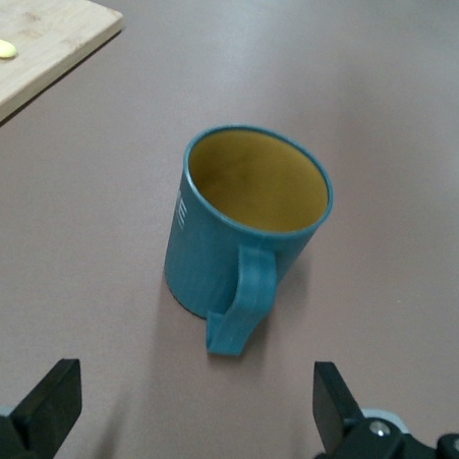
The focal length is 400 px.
- the cup at x=255, y=196 grasp width: 6.5 centimeters.
- the cup at x=255, y=196 overall length: 11.6 centimeters.
